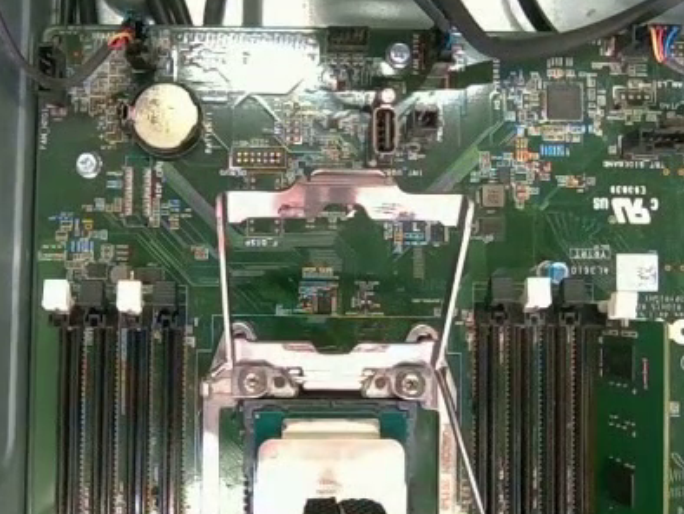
In this image, the depth of the cpu cover located at column 346, row 205 is roughly 203 mm.
The range from the camera to pixel column 236, row 297 is 206 mm.
Along the camera's viewing axis, the thin metal locking lever located at column 471, row 485 is 206 mm out.
